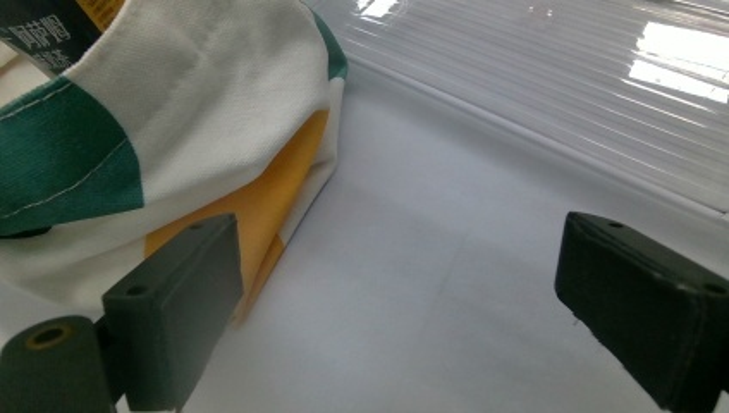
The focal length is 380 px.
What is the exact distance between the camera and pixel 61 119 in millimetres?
95

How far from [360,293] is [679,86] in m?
0.18

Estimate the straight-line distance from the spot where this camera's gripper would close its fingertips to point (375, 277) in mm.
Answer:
57

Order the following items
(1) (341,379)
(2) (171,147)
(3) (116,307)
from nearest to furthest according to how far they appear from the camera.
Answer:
(3) (116,307)
(2) (171,147)
(1) (341,379)

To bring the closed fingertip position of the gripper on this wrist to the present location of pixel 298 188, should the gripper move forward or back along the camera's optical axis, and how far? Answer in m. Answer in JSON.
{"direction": "forward", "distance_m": 0.045}

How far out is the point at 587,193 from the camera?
165 millimetres

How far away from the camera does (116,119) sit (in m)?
0.10

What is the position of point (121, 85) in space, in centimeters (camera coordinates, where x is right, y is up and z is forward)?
(-6.6, 3.3, 10.1)

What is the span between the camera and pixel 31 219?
11.2 centimetres

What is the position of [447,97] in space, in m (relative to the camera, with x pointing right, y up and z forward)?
(0.045, 0.058, 0.200)

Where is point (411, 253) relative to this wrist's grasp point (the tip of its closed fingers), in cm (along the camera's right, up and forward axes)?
(1.2, -1.5, 5.4)

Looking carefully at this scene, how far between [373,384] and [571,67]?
7.27 inches

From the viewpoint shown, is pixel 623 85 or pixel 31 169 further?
pixel 623 85

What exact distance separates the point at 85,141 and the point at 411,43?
17.6 cm

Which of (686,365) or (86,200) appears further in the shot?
(86,200)

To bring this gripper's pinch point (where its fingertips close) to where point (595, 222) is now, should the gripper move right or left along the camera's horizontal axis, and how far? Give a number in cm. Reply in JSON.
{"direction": "right", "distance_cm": 4.4}

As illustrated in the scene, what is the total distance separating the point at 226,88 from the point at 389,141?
0.09 m

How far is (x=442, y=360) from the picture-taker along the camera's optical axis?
0.478 ft

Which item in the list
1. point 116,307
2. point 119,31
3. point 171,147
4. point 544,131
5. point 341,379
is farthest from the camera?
point 544,131

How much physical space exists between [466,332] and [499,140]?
0.308 feet

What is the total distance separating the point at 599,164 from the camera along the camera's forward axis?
0.17 meters

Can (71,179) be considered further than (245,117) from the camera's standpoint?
No

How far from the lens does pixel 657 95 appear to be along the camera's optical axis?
18.2 centimetres

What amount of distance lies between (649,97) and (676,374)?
16.6cm

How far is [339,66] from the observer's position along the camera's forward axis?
199mm

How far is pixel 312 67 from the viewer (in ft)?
0.47

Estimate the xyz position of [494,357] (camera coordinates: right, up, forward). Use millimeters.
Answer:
(50, -58, 143)
